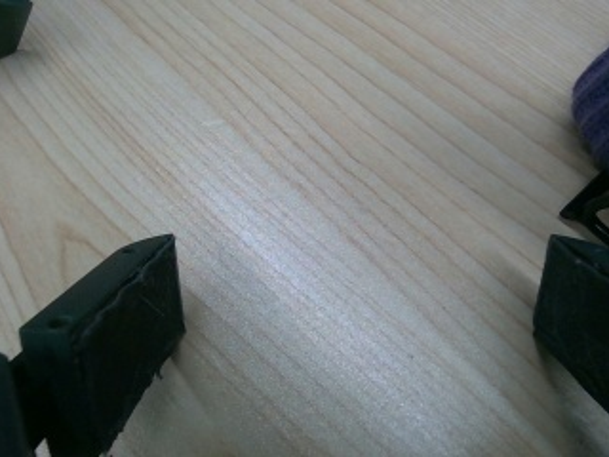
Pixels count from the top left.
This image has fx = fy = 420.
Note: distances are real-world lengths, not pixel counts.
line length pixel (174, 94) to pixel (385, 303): 3.8 in
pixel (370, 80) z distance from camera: 5.4 in
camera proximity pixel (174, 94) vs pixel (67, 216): pixel (67, 216)
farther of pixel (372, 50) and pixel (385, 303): pixel (372, 50)
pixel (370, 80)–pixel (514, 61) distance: 2.0 in
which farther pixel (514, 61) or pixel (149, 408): pixel (514, 61)
